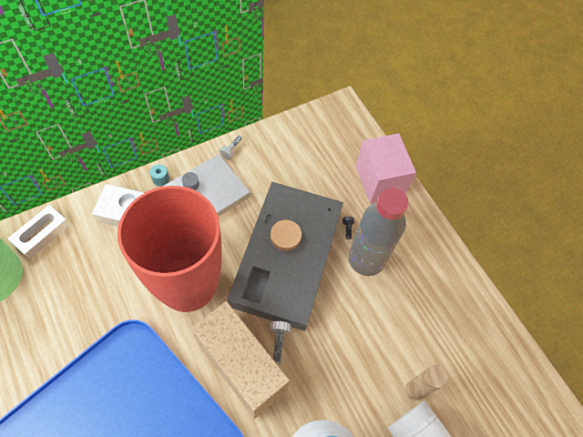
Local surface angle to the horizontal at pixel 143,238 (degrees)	86
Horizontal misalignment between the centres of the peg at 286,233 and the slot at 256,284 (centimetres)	7.1
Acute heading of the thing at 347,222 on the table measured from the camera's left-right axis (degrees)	88
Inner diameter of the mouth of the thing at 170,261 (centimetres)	8.9
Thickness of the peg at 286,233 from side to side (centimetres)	3.7
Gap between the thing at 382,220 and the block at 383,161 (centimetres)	5.5
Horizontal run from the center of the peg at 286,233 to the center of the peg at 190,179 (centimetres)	14.4
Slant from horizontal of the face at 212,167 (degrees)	0
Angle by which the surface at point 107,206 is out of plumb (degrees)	90
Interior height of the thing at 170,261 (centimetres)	14.6
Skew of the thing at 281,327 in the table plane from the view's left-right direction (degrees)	84
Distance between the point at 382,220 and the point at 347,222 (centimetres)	13.0
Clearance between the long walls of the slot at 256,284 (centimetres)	2.2
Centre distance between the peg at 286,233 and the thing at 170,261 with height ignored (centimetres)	12.8
